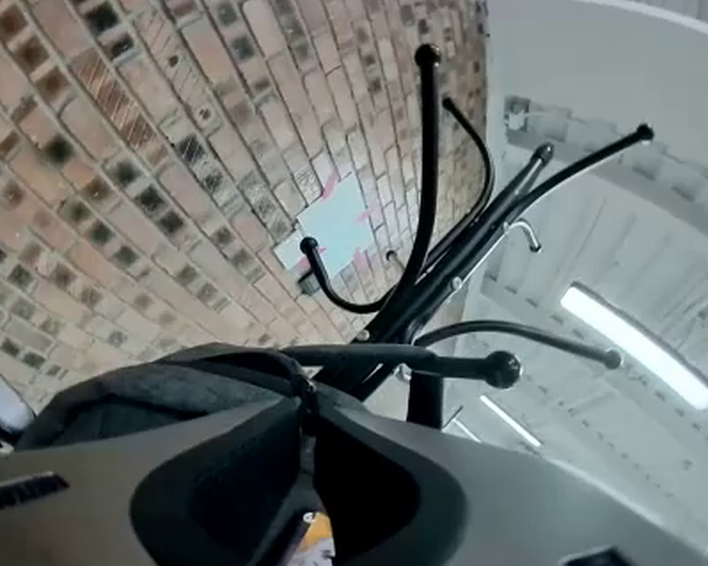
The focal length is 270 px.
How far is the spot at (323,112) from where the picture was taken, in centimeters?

56.1 cm from the camera.

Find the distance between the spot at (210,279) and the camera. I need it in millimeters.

Somewhere near 595 mm.

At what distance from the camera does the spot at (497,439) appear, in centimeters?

Close to 393.5 cm.

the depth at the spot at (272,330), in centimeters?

It's about 85.0 cm away.

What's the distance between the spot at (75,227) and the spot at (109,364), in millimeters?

Around 379 mm, point to point.

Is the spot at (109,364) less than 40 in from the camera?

yes

